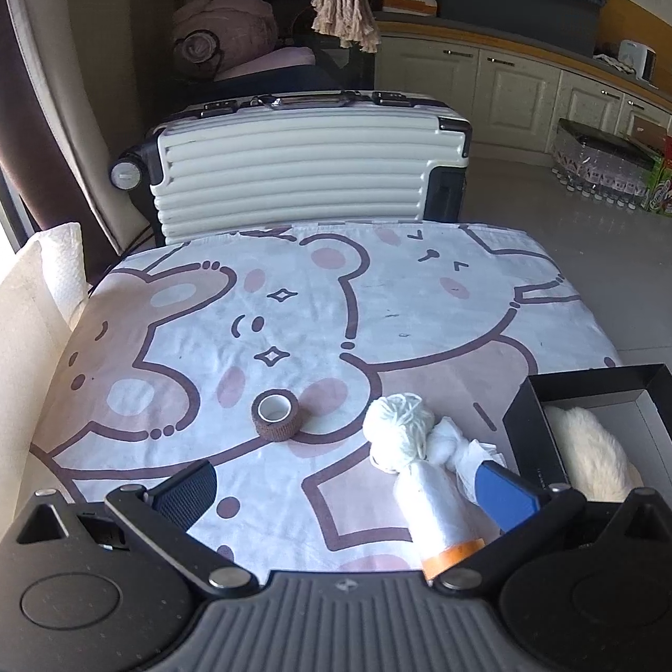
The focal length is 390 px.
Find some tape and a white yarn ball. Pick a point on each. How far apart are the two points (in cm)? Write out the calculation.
Tape: at (274, 412), depth: about 35.9 cm
White yarn ball: at (397, 421), depth: about 31.7 cm
Gap across the image: about 10.9 cm
Depth gap = 35.9 - 31.7 = 4.2 cm
Straight-line distance = sqrt(gap across the image^2 + depth gap^2) = sqrt(10.9^2 + 4.2^2) = 11.7 cm
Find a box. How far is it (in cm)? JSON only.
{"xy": [639, 402], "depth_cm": 37.1}
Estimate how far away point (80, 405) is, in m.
0.38
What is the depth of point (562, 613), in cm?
4.6
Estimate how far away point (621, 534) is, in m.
0.06
